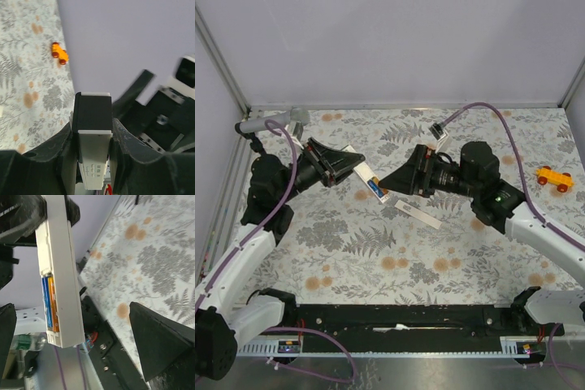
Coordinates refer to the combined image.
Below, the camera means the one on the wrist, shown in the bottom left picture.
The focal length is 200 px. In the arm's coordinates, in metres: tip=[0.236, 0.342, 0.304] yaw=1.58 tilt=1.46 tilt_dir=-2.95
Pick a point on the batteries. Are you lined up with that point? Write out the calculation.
Batteries: at (49, 303)
Spot straight below the gripper: (74, 306)
Gap right in the image ≈ -0.017 m
Gap up in the image ≈ 0.006 m
Image right, in the arm's axes = (cos(yaw), sin(yaw)) = (cos(1.58), sin(1.58)) = (-0.009, 1.000)
Image up, in the arm's axes = (-sin(yaw), cos(yaw)) = (-1.000, -0.009)
Move = gap right × image right + gap up × image up = -0.017 × (-0.009, 1.000) + 0.006 × (-1.000, -0.009) = (-0.006, -0.017) m
New position = tip + move = (0.236, 0.342) + (-0.006, -0.017) = (0.230, 0.325) m
Distance to move = √((-0.006)² + (-0.017)²) = 0.018 m
Lined up (within 0.02 m)? 0.018 < 0.02, so yes
